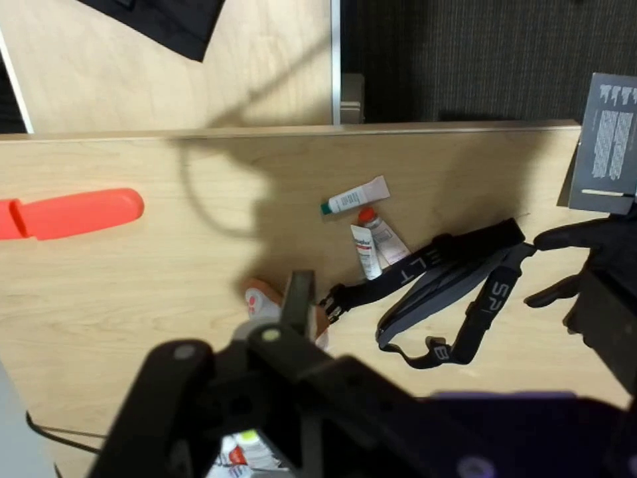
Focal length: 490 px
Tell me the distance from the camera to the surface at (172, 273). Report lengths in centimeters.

Close to 55.6 cm.

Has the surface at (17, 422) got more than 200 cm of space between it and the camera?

No

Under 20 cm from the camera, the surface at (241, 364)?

Yes

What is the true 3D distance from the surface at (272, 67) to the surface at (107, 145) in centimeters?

Looks like 17.9 cm.

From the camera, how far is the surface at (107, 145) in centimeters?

About 48.5 cm from the camera.

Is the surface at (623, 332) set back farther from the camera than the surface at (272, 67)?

No

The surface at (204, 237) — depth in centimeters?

That's 52.8 cm.

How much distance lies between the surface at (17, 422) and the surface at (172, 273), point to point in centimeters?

Around 110.5 cm.

